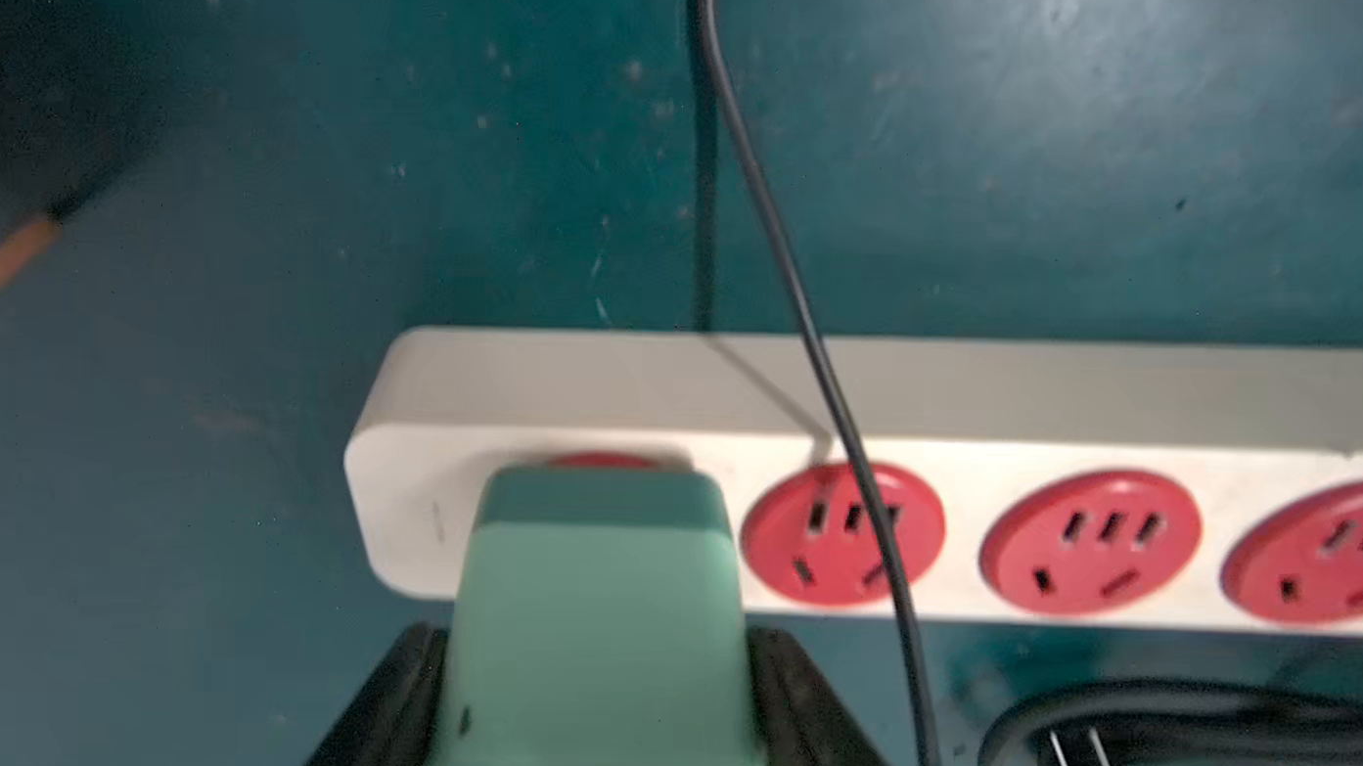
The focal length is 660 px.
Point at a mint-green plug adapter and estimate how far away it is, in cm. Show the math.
Location: (594, 726)
Opposite edges: (445, 669), (750, 676)
Span in pixels = sqrt((750 - 445)^2 + (676 - 669)^2) = 305 px
Physical span ≈ 3.9 cm
Distance from the camera = focal length * physical span / span in pixels = 660 * 3.9 / 305 = 8.4 cm
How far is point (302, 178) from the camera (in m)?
0.12
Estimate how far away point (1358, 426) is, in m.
0.12
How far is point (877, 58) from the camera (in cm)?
10.2
